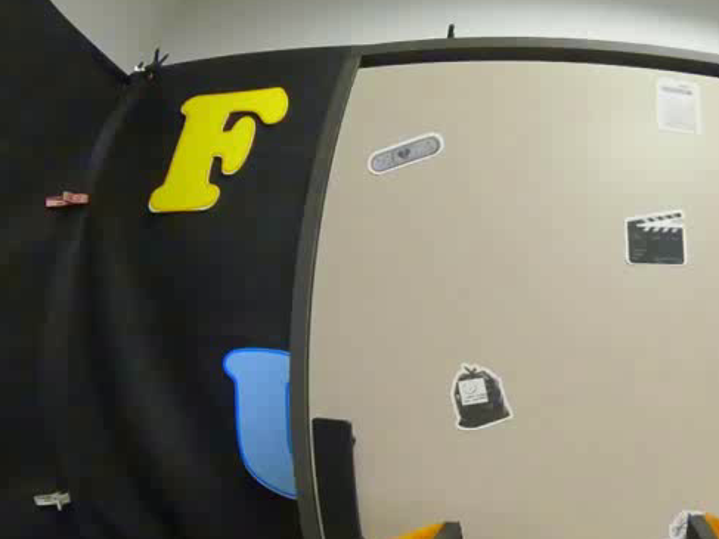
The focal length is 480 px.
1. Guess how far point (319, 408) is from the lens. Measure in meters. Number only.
0.337
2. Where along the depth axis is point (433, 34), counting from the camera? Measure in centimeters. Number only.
98.4
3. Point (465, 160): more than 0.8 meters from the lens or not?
nope
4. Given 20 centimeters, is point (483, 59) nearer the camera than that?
nope
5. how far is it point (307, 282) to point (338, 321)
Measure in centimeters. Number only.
4.2
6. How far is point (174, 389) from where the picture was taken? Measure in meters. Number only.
0.815
